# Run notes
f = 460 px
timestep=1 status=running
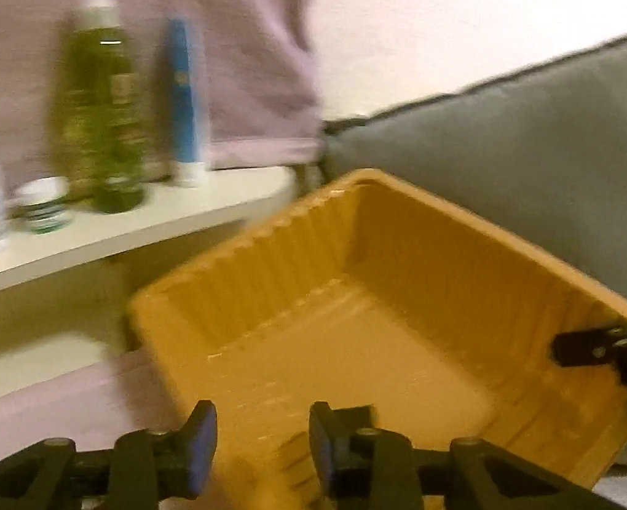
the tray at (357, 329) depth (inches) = 12
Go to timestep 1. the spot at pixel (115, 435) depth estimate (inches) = 10
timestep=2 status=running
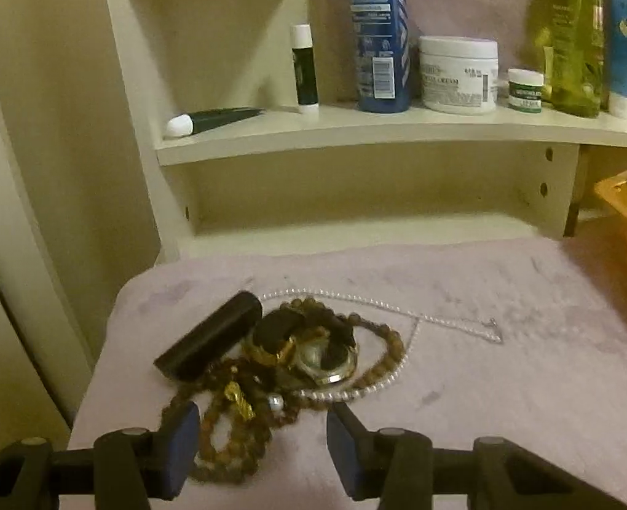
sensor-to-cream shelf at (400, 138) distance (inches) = 12
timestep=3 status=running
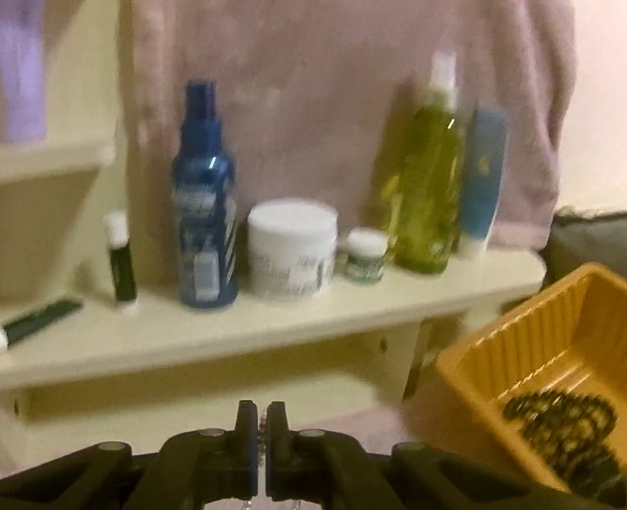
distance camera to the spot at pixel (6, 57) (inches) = 8
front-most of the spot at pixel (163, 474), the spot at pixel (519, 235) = spot at pixel (163, 474)
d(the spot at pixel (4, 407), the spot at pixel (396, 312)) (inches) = 12
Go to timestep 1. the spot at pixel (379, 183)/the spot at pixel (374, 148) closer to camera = spot at pixel (379, 183)
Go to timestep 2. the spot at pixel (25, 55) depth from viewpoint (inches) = 13
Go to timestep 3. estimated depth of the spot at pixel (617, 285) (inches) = 14
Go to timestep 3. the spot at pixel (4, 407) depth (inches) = 10
